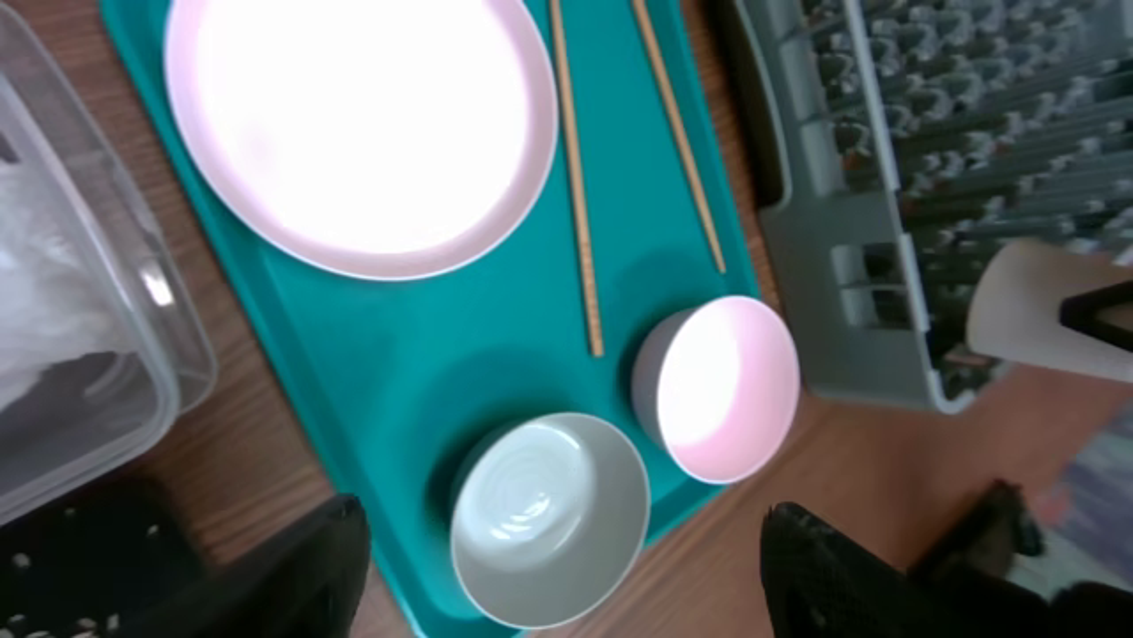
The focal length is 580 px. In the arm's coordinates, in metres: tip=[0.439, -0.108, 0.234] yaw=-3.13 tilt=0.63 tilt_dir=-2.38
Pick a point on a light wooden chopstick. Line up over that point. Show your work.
Light wooden chopstick: at (643, 27)
Going straight down, the gripper lands at: (355, 363)
Gap right in the picture ≈ 0.177 m
Gap up in the picture ≈ 0.213 m
Picture right, in the arm's axes = (cos(yaw), sin(yaw)) = (cos(-3.13), sin(-3.13)) = (-1.000, -0.012)
Picture up, in the arm's axes = (-sin(yaw), cos(yaw)) = (0.012, -1.000)
Move = gap right × picture right + gap up × picture up = 0.177 × (-1.000, -0.012) + 0.213 × (0.012, -1.000) = (-0.174, -0.215) m
Goal = tip + move = (0.439, -0.108) + (-0.174, -0.215) = (0.265, -0.323) m
Distance to move = √((-0.174)² + (-0.215)²) = 0.277 m
Lined up before moving (within 0.02 m)? 0.277 ≥ 0.02, so no
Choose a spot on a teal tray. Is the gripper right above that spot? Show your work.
Teal tray: at (418, 362)
Going straight down, the gripper lands at: (355, 363)
Gap right in the picture ≈ 0.034 m
Gap up in the picture ≈ -0.001 m
Picture right, in the arm's axes = (cos(yaw), sin(yaw)) = (cos(-3.13), sin(-3.13)) = (-1.000, -0.012)
Picture up, in the arm's axes = (-sin(yaw), cos(yaw)) = (0.012, -1.000)
Move = gap right × picture right + gap up × picture up = 0.034 × (-1.000, -0.012) + (-0.001) × (0.012, -1.000) = (-0.034, 0.001) m
Goal = tip + move = (0.439, -0.108) + (-0.034, 0.001) = (0.405, -0.107) m
Distance to move = √((-0.034)² + 0.001²) = 0.034 m
Lined up (within 0.02 m)? 0.034 ≥ 0.02, so no
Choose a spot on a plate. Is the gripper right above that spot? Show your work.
Plate: at (367, 114)
Going straight down, the gripper lands at: (355, 363)
Gap right in the picture ≈ 0.006 m
Gap up in the picture ≈ 0.131 m
Picture right, in the arm's axes = (cos(yaw), sin(yaw)) = (cos(-3.13), sin(-3.13)) = (-1.000, -0.012)
Picture up, in the arm's axes = (-sin(yaw), cos(yaw)) = (0.012, -1.000)
Move = gap right × picture right + gap up × picture up = 0.006 × (-1.000, -0.012) + 0.131 × (0.012, -1.000) = (-0.004, -0.131) m
Goal = tip + move = (0.439, -0.108) + (-0.004, -0.131) = (0.435, -0.239) m
Distance to move = √((-0.004)² + (-0.131)²) = 0.131 m
Lined up (within 0.02 m)? 0.131 ≥ 0.02, so no
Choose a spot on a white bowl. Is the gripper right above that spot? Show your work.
White bowl: at (553, 502)
Going straight down, the gripper lands at: (355, 363)
Gap right in the picture ≈ 0.116 m
Gap up in the picture ≈ -0.091 m
Picture right, in the arm's axes = (cos(yaw), sin(yaw)) = (cos(-3.13), sin(-3.13)) = (-1.000, -0.012)
Picture up, in the arm's axes = (-sin(yaw), cos(yaw)) = (0.012, -1.000)
Move = gap right × picture right + gap up × picture up = 0.116 × (-1.000, -0.012) + (-0.091) × (0.012, -1.000) = (-0.117, 0.090) m
Goal = tip + move = (0.439, -0.108) + (-0.117, 0.090) = (0.322, -0.018) m
Distance to move = √((-0.117)² + 0.090²) = 0.148 m
Lined up (within 0.02 m)? 0.148 ≥ 0.02, so no
